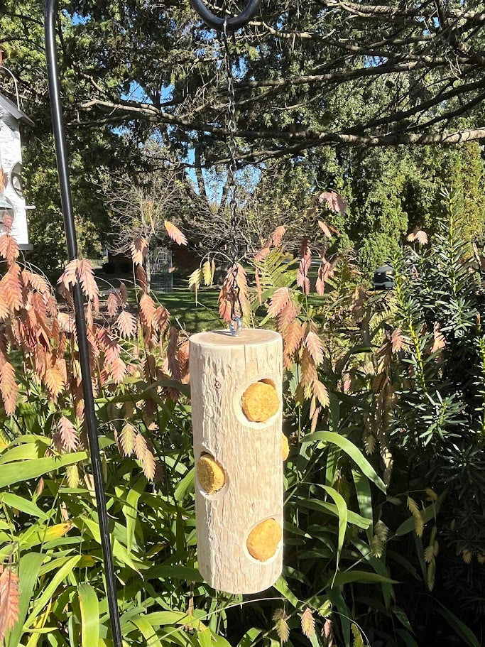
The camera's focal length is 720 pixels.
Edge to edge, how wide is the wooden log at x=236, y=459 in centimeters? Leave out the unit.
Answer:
10.4
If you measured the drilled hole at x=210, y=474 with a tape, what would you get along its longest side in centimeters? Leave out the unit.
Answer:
5.1
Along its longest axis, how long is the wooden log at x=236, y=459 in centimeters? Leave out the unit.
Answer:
32.4
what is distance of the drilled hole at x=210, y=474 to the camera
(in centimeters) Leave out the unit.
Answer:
90.5
